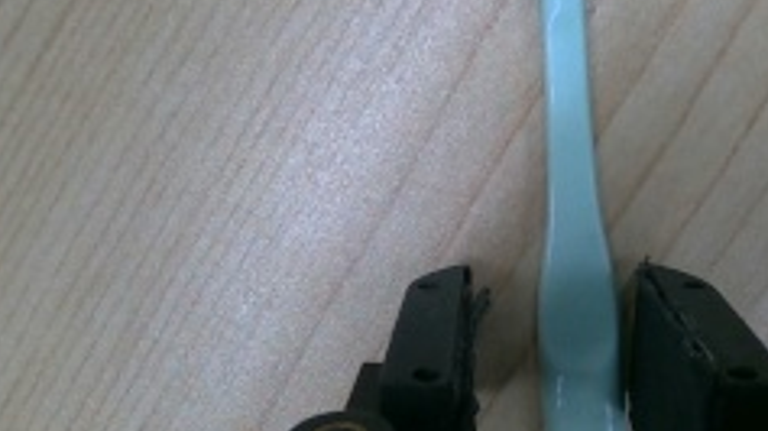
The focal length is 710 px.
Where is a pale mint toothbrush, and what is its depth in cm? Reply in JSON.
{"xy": [578, 221], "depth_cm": 10.4}
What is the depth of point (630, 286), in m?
0.108
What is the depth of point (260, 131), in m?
0.106
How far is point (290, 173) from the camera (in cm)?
10.7
